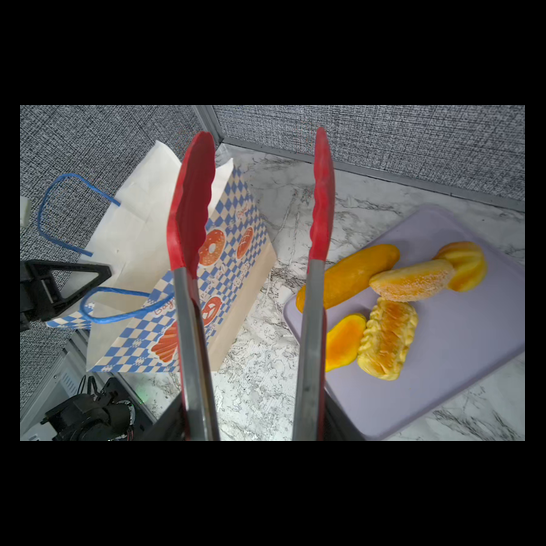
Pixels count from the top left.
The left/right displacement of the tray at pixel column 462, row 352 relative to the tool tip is 13.6 inches right.
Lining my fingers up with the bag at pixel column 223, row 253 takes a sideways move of 1.5 inches left.
